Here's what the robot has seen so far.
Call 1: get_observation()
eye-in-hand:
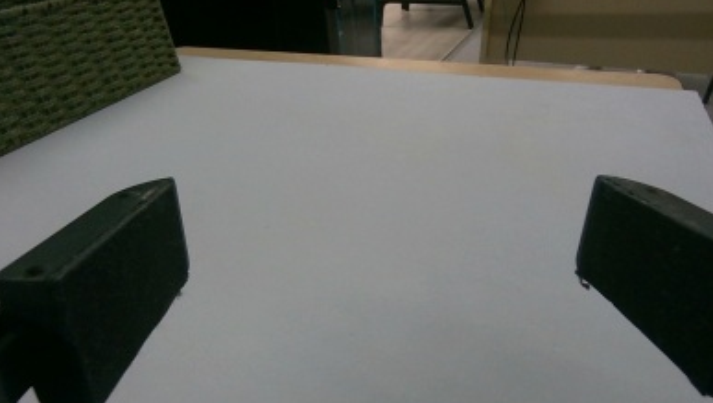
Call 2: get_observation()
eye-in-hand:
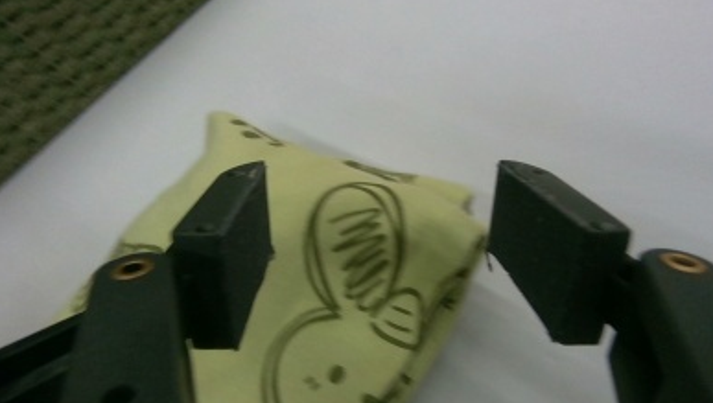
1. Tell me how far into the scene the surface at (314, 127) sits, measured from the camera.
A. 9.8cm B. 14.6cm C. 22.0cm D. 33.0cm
C
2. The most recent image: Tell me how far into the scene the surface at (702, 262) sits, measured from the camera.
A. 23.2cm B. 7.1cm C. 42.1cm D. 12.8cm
B
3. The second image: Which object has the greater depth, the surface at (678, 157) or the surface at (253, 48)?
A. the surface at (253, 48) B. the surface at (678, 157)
A
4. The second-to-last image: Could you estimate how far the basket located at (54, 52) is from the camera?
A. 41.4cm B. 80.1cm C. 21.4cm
A
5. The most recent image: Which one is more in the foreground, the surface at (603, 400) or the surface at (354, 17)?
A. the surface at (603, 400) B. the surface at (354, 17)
A
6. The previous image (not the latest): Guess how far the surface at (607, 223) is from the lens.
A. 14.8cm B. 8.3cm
B
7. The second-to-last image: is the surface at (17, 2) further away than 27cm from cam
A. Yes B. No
A
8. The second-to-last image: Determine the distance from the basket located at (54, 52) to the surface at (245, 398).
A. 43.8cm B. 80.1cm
A
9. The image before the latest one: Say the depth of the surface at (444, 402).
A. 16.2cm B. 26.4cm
A
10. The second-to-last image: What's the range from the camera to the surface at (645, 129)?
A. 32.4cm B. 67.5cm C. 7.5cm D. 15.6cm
A
